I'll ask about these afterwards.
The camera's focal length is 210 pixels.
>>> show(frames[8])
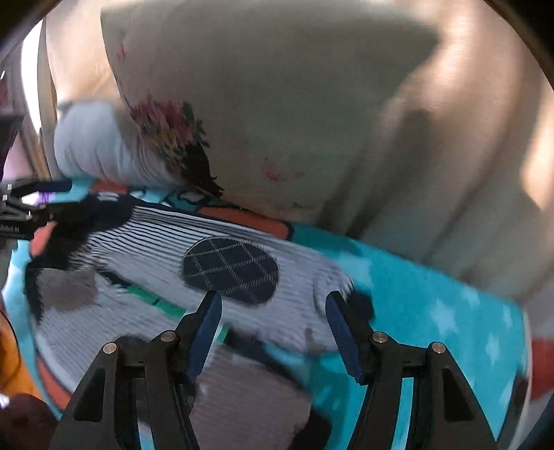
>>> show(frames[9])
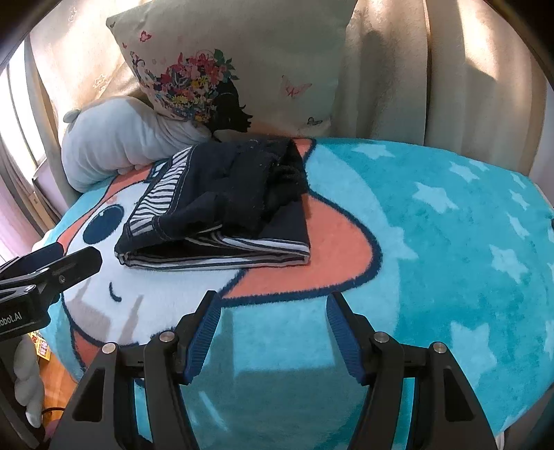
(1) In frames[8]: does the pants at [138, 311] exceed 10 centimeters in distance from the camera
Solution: Yes.
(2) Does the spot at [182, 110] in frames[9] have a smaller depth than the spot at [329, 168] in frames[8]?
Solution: No.
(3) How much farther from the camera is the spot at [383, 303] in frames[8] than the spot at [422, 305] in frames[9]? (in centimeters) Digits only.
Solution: 9.2
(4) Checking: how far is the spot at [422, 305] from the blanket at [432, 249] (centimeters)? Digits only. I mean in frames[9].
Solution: 5.9
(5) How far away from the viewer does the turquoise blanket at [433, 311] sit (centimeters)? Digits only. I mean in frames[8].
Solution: 19.9
